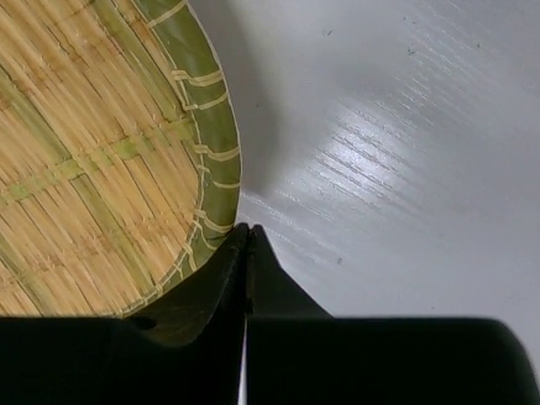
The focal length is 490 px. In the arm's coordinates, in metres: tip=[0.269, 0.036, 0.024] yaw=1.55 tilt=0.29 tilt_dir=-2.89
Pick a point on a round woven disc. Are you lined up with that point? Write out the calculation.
Round woven disc: pixel (52, 159)
Where the gripper would land: (254, 206)
Error right in the image: about -0.058 m
Error up in the image: about 0.022 m
Image right, in the arm's axes = (cos(yaw), sin(yaw)) = (cos(1.55), sin(1.55)) = (0.021, 1.000)
Image up, in the arm's axes = (-sin(yaw), cos(yaw)) = (-1.000, 0.021)
Move = error right * image right + error up * image up = -0.058 * (0.021, 1.000) + 0.022 * (-1.000, 0.021) = (-0.023, -0.058) m
Goal = tip + move = (0.269, 0.036) + (-0.023, -0.058) = (0.246, -0.022) m
Distance to move = sqrt((-0.023)^2 + (-0.058)^2) = 0.062 m
Lined up (within 0.02 m)? 0.062 >= 0.02, so no
